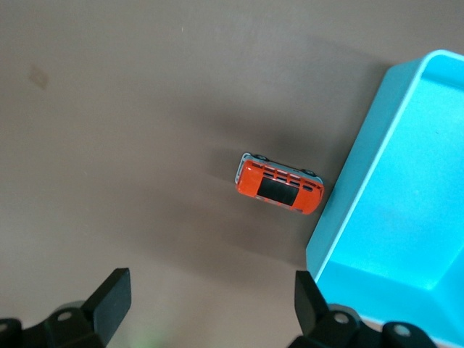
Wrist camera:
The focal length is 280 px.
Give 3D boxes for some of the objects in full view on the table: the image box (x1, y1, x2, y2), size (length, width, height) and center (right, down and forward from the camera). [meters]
orange toy bus: [235, 153, 324, 214], [0.113, 0.049, 0.059], [0.064, 0.008, 0.385] m

